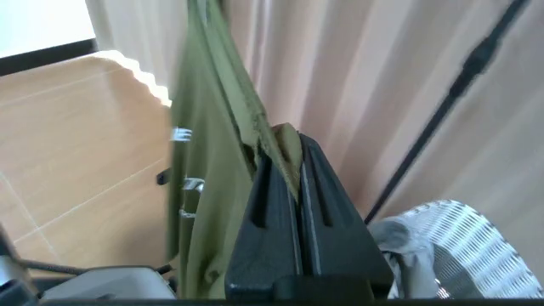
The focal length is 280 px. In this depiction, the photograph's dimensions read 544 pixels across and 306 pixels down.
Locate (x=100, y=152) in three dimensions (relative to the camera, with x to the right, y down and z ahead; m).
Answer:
(-0.723, -0.006, 1.163)

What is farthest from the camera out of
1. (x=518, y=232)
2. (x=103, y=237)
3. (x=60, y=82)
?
(x=60, y=82)

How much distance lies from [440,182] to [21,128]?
1.65m

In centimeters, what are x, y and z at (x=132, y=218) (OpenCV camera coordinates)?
(-49.3, 23.1, 97.6)

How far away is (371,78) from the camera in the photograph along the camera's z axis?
2.384 ft

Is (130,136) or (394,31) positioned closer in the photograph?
(394,31)

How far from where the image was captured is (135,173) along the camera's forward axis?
110.2 cm

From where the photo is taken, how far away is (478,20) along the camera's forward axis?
0.53 meters

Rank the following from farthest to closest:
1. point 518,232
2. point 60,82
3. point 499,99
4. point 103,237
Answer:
point 60,82
point 103,237
point 518,232
point 499,99

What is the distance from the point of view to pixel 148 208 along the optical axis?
100.6 centimetres

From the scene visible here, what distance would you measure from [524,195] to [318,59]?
0.62 metres

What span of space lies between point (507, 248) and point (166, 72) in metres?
1.29

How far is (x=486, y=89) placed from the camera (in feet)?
1.92

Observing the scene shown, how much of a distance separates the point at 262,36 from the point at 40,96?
1255 mm

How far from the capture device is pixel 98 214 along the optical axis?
3.203 ft

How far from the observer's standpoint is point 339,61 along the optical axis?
2.377 feet

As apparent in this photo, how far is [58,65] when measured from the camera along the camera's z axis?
5.080ft

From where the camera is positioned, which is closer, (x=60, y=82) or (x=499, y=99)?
(x=499, y=99)

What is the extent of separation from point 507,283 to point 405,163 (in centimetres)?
30.6

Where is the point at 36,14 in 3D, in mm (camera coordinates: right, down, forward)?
(-1214, -726, 1406)

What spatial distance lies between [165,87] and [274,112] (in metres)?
0.64

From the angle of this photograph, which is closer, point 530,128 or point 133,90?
point 530,128

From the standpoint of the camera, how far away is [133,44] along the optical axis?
4.083 ft
